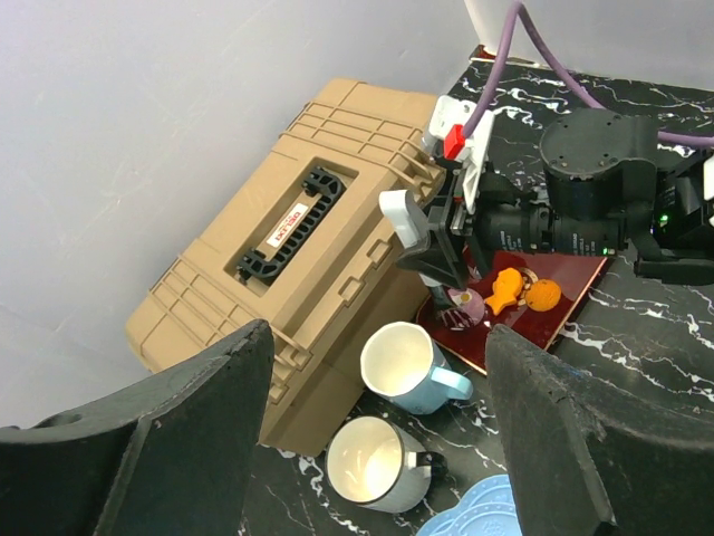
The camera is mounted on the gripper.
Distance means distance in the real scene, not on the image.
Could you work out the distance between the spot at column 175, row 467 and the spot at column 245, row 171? about 64.1 cm
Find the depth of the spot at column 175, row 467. about 8.4 cm
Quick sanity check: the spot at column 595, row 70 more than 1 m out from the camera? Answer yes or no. no
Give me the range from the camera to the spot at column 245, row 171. about 69.0 cm
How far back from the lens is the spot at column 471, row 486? about 51.2 cm
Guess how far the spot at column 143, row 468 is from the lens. about 7.3 cm
